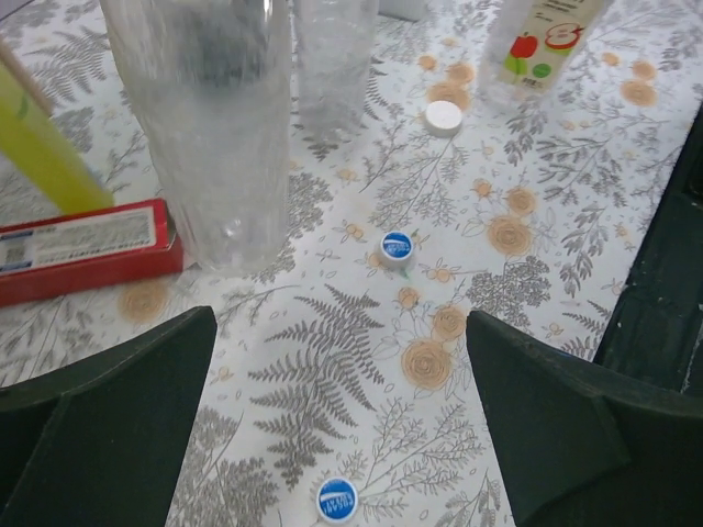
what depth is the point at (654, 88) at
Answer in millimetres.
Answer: 486 millimetres
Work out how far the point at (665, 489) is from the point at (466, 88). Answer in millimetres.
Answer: 477 millimetres
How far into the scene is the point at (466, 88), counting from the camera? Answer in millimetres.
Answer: 470 millimetres
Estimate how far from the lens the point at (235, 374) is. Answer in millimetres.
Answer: 333 millimetres
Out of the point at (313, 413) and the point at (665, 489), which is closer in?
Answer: The point at (665, 489)
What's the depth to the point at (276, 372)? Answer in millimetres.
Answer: 336 millimetres
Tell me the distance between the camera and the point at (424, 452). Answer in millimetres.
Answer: 317 millimetres
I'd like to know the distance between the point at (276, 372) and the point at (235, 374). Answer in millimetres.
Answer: 31 millimetres
